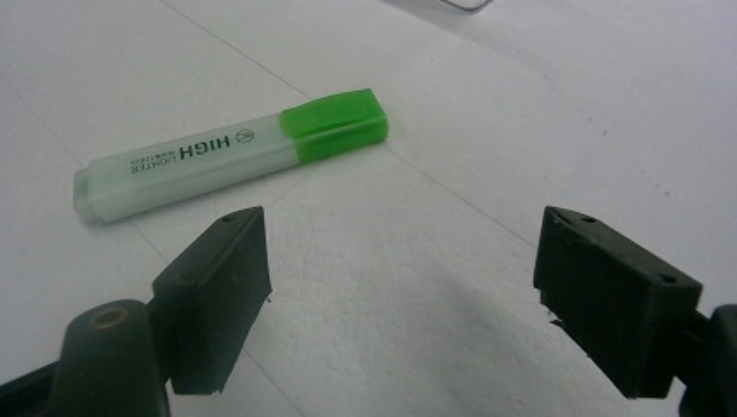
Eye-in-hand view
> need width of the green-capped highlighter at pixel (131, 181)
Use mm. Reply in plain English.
The span of the green-capped highlighter at pixel (131, 181) from edge to edge is 22 mm.
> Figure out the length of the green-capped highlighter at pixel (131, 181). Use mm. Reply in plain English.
End to end, the green-capped highlighter at pixel (131, 181) spans about 123 mm.
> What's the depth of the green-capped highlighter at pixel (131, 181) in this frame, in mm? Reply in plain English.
The range from the camera to the green-capped highlighter at pixel (131, 181) is 141 mm.
